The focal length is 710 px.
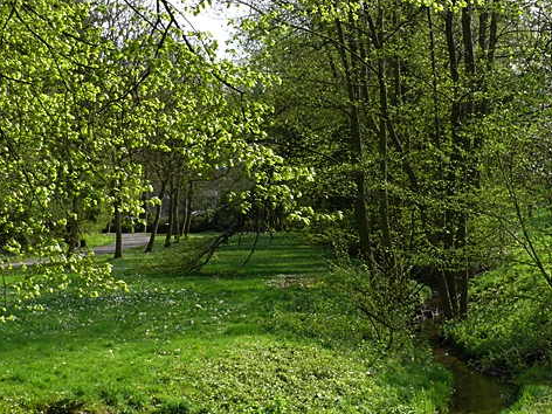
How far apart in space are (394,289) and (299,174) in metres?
7.52

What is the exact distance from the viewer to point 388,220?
18.6 m

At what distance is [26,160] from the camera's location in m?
11.4

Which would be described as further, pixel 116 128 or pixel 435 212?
pixel 435 212

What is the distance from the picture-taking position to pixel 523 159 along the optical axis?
38.9 ft

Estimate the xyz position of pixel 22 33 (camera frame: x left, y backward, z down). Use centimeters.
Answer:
(331, -978, -229)

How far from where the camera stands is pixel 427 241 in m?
16.2

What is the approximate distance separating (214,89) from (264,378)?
19.6ft

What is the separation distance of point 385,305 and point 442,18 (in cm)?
826

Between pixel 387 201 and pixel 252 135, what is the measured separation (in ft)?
32.8

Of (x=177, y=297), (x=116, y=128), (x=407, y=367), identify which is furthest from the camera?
(x=177, y=297)

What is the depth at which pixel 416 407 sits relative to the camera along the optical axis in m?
11.6

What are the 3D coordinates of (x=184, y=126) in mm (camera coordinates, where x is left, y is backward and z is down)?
(1036, -8297, -918)

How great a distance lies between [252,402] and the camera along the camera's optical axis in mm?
11177

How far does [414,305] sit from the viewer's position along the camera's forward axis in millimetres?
15377

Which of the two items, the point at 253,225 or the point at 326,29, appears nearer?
the point at 326,29

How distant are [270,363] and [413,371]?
9.27 ft

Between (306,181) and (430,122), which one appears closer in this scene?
(306,181)

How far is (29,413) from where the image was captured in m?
10.4

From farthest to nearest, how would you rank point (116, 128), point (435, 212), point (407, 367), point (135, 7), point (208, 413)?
1. point (435, 212)
2. point (407, 367)
3. point (208, 413)
4. point (116, 128)
5. point (135, 7)

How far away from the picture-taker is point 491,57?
18563 mm

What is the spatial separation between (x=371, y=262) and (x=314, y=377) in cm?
414

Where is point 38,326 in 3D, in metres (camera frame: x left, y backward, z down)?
(5.07, -15.89, 2.58)
